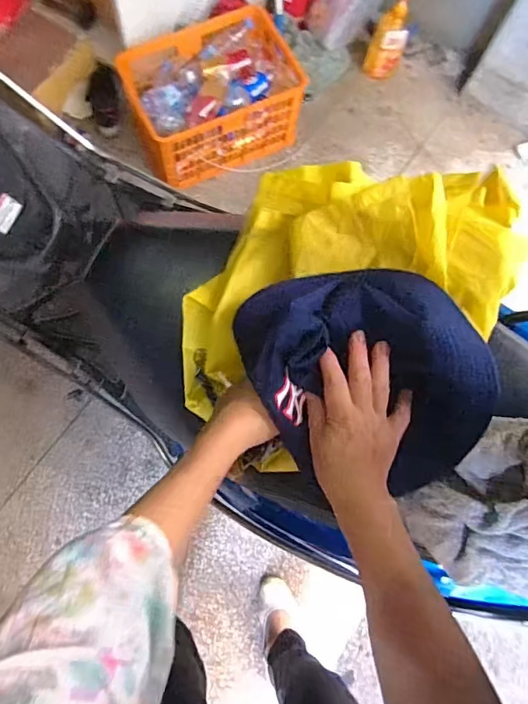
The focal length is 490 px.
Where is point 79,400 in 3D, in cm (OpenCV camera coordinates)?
(-49.5, 12.8, 127.0)

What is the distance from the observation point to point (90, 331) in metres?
1.058

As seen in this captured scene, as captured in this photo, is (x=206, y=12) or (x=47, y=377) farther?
(x=206, y=12)

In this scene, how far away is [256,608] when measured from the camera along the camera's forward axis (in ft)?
3.796

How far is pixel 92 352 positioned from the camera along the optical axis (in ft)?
3.474

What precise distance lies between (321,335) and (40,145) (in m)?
0.865

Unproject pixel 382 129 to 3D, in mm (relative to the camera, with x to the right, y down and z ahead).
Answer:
(364, -692, 1524)

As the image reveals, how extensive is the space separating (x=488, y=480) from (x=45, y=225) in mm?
976

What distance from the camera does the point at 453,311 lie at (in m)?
0.488

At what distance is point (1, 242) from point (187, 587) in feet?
2.938

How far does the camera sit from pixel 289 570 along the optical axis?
1202 mm

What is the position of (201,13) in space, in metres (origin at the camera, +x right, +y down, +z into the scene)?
(-0.193, -1.030, 1.447)

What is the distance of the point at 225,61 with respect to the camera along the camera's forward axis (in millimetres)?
1340

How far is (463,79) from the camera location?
1.589 meters

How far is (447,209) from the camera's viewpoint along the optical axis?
1.682 ft

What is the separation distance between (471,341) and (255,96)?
111.1 centimetres

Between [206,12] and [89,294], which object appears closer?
[89,294]

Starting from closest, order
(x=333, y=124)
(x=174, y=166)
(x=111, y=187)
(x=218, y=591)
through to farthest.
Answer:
(x=111, y=187)
(x=218, y=591)
(x=174, y=166)
(x=333, y=124)

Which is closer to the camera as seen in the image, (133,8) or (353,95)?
(133,8)

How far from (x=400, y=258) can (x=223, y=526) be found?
2.983 feet

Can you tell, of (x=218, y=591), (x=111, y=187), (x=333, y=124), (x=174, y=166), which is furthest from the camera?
(x=333, y=124)

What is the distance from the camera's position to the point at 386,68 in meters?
1.495

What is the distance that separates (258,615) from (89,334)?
2.494 ft
